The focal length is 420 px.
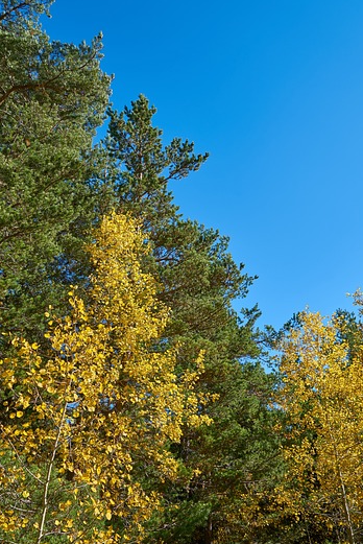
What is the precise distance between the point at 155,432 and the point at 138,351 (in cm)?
196

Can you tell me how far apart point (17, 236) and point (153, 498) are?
16.8 feet

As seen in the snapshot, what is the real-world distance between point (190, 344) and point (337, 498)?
459 cm

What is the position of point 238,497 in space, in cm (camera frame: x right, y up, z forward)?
(158, -625, 1130)

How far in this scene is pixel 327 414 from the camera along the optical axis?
856cm

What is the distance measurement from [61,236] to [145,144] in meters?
4.26

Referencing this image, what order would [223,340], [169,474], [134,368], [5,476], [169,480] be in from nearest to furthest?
[5,476] → [134,368] → [169,474] → [169,480] → [223,340]

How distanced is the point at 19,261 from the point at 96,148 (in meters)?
5.56

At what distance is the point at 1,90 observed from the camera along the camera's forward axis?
393 inches

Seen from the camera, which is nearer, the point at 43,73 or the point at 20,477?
the point at 20,477

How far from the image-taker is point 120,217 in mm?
9024

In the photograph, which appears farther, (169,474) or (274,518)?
(274,518)

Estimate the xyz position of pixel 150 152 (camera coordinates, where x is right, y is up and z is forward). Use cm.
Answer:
(-90, 347, 1236)

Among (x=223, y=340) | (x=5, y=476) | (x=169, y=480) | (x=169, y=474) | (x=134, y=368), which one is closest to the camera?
(x=5, y=476)

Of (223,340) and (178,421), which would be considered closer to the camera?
(178,421)

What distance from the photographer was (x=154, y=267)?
33.9 feet

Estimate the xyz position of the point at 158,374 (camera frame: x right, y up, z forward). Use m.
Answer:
(-0.41, -1.79, 7.19)

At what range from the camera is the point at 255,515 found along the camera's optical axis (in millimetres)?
12749

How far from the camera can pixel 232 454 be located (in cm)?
1170

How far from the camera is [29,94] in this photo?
10.6 meters

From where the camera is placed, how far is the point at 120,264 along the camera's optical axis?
7706mm

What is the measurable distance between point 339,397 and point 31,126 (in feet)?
30.0

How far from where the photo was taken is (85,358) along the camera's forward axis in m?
3.89
